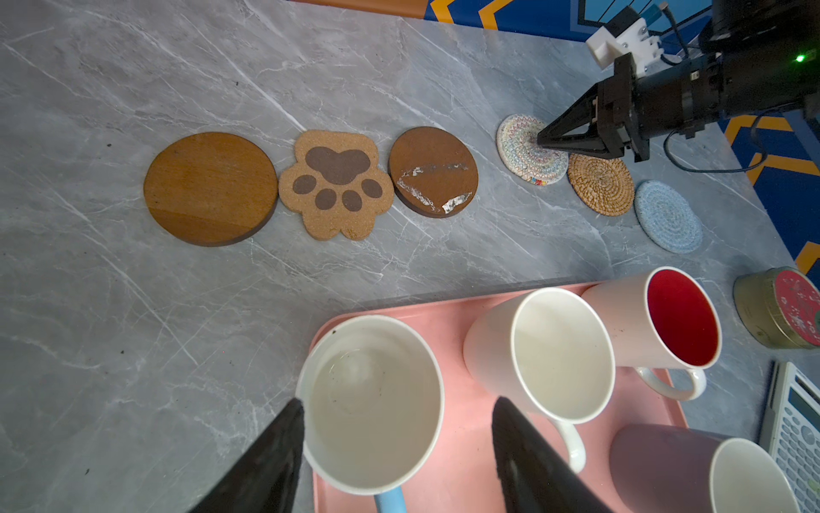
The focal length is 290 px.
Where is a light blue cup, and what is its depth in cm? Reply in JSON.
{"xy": [371, 385], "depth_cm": 25.3}
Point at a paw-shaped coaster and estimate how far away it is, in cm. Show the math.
Position in the image: (337, 187)
Edge pixels: (279, 185), (392, 185)
Apparent size = 392 - 279 = 113 px
Physical size ≈ 11.6 cm
Depth = focal length · physical size / apparent size = 290 · 11.6 / 113 = 29.8 cm
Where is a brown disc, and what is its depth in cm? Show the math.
Position in the image: (209, 189)
Edge pixels: (210, 132), (210, 246)
Apparent size = 246 - 132 = 114 px
Physical size ≈ 11.0 cm
Depth = focal length · physical size / apparent size = 290 · 11.0 / 114 = 28.0 cm
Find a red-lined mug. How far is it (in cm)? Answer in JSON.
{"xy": [647, 325], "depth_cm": 24.8}
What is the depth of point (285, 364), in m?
0.248
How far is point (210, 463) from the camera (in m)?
0.216
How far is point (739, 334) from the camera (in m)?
0.382
